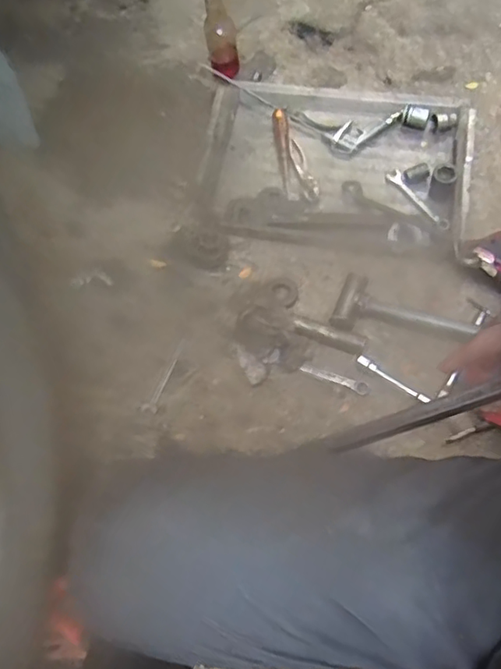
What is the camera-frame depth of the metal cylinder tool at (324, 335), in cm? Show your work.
Edge pixels: (292, 323), (366, 349)
True span across the line of sight ≈ 12.2 cm
Apparent span = √((366 - 292)² + (349 - 323)²) = 78 px
Focal length ≈ 550 px
Depth = focal length · true span / apparent span = 550 · 12.2 / 78 = 86.0 cm
